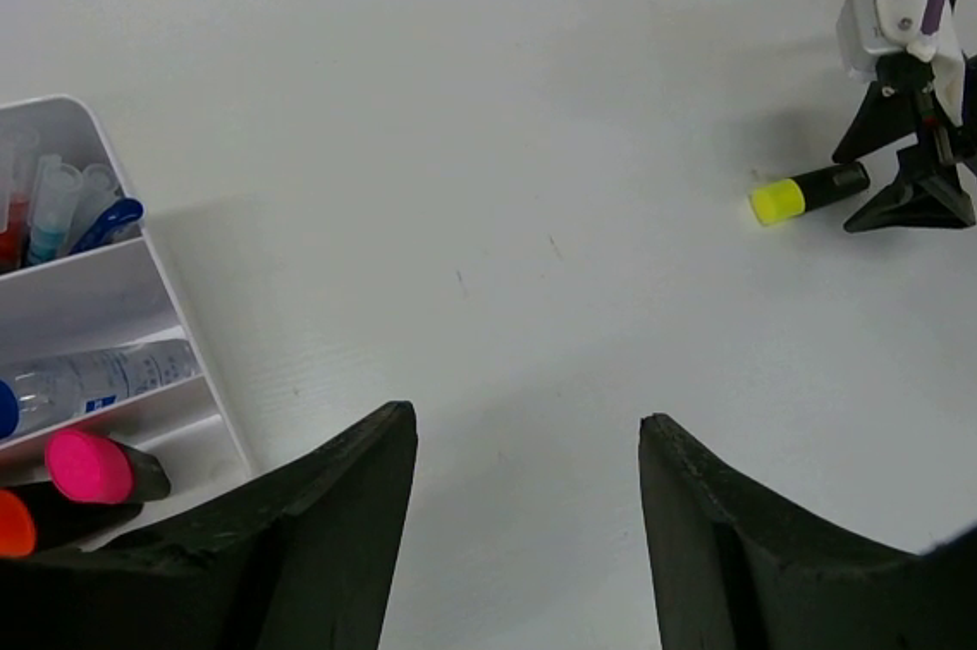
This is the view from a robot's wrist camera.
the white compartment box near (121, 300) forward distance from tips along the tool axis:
0.112 meters
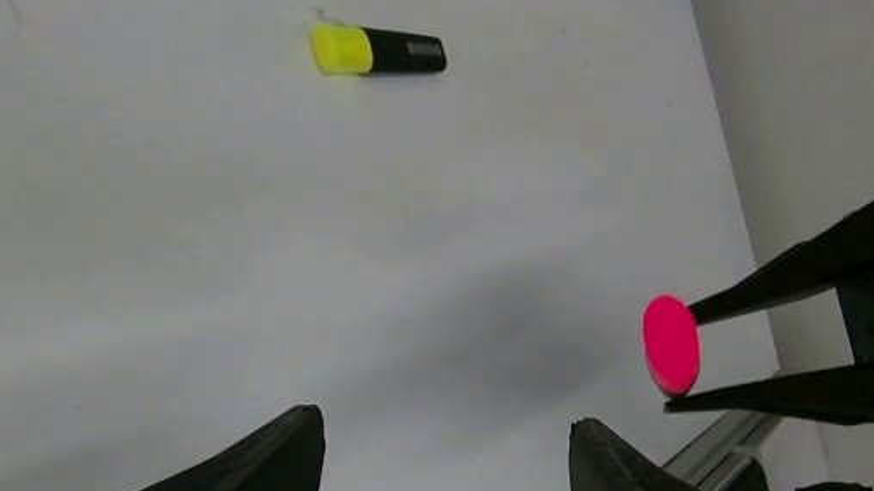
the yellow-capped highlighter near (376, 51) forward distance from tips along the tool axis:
0.326 meters
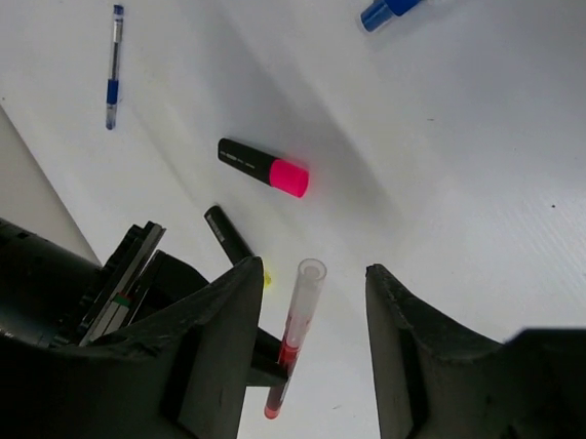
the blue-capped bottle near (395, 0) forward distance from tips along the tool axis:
0.180 meters
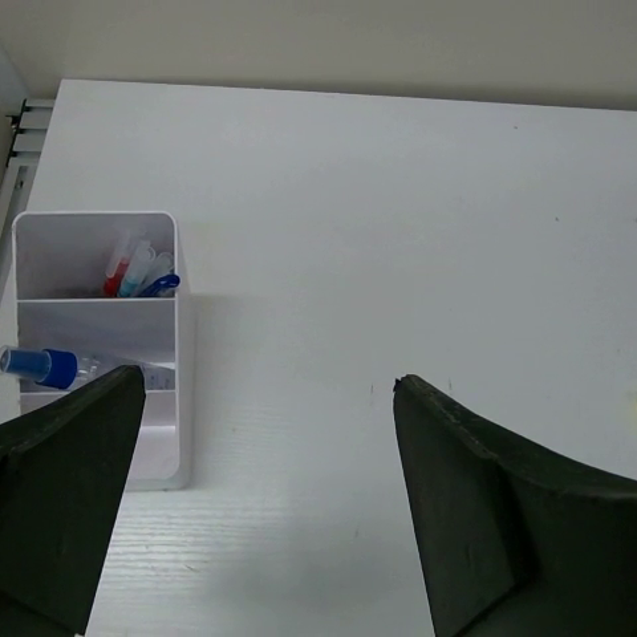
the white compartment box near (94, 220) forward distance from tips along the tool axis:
0.163 meters
